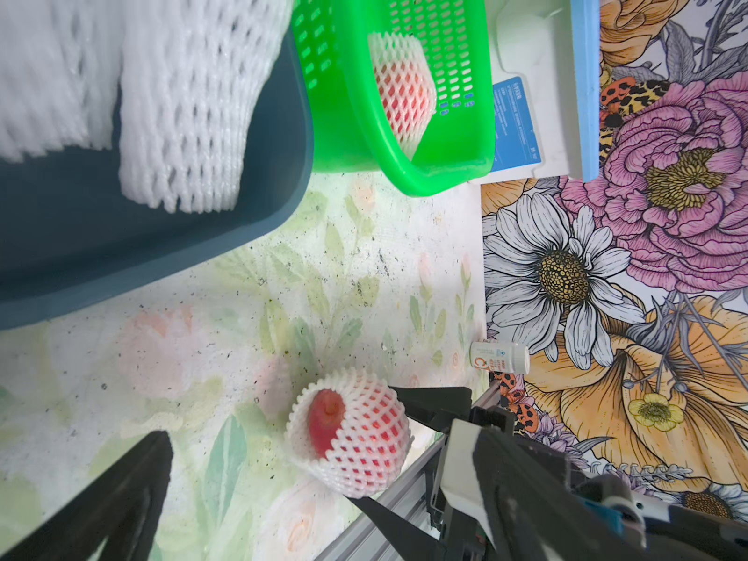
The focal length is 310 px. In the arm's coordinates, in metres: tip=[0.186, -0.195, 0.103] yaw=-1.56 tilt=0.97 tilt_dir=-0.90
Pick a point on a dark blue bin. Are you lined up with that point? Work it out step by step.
Dark blue bin: pixel (17, 242)
Going straight down, the gripper lands at: (178, 385)
Offset right in the image: about -0.062 m
Offset up in the image: about 0.062 m
Image right, in the arm's axes = (cos(yaw), sin(yaw)) = (cos(-1.56), sin(-1.56)) = (0.011, -1.000)
Image up, in the arm's axes = (-sin(yaw), cos(yaw)) = (1.000, 0.011)
Move = offset right * image right + offset up * image up = -0.062 * (0.011, -1.000) + 0.062 * (1.000, 0.011) = (0.061, 0.063) m
Goal = tip + move = (0.186, -0.195) + (0.061, 0.063) = (0.247, -0.132) m
Length of the move = sqrt(0.061^2 + 0.063^2) = 0.088 m
Lined up (within 0.02 m)? 0.088 >= 0.02, so no
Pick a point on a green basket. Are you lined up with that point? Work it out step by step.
Green basket: pixel (341, 135)
Going straight down, the gripper lands at: (178, 385)
Offset right in the image: about 0.060 m
Offset up in the image: about 0.126 m
Image right, in the arm's axes = (cos(yaw), sin(yaw)) = (cos(-1.56), sin(-1.56)) = (0.011, -1.000)
Image up, in the arm's axes = (-sin(yaw), cos(yaw)) = (1.000, 0.011)
Move = offset right * image right + offset up * image up = 0.060 * (0.011, -1.000) + 0.126 * (1.000, 0.011) = (0.127, -0.059) m
Goal = tip + move = (0.186, -0.195) + (0.127, -0.059) = (0.313, -0.254) m
Length of the move = sqrt(0.127^2 + (-0.059)^2) = 0.140 m
Lined up (within 0.02 m)? 0.140 >= 0.02, so no
